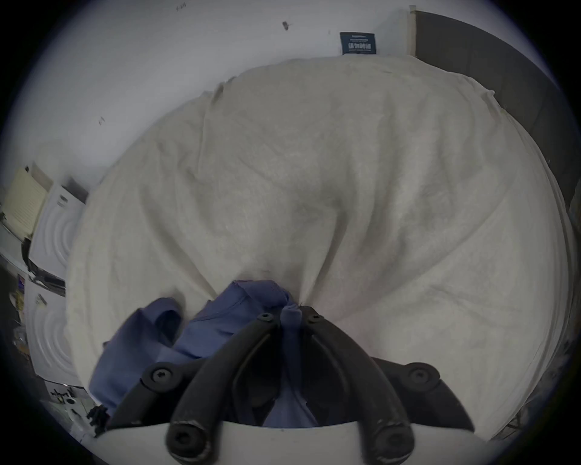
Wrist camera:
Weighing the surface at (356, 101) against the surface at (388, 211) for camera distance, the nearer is the surface at (388, 211).
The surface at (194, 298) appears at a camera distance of 141 mm.
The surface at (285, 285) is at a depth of 123 mm.
